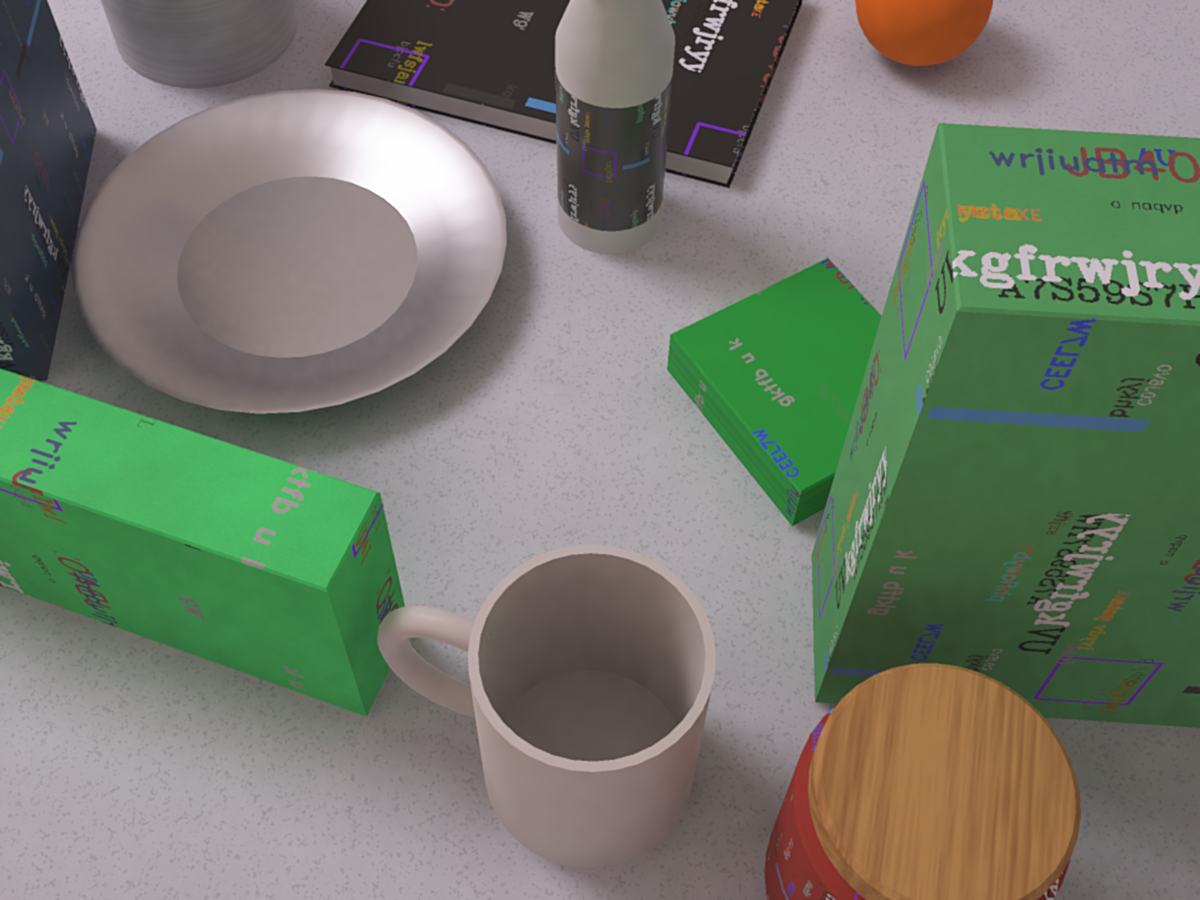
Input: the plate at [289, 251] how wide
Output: About 18.1cm
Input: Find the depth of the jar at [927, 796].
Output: About 37.8cm
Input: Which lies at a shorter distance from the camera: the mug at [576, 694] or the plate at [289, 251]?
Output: The mug
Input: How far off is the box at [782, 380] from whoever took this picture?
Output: About 54.5cm
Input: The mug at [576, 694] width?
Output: About 8.2cm
